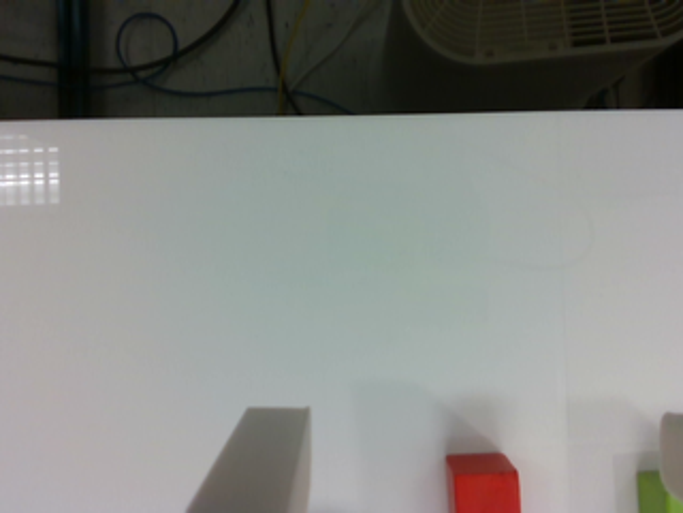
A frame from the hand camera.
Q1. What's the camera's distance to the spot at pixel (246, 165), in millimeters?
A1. around 310 millimeters

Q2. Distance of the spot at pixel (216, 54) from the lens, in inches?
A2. around 49.3 inches

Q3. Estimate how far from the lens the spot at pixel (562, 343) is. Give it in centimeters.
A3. around 31.3 centimeters

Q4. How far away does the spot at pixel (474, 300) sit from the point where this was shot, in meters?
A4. around 0.312 meters

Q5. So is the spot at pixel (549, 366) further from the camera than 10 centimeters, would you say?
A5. yes

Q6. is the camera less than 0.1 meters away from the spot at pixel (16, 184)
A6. no

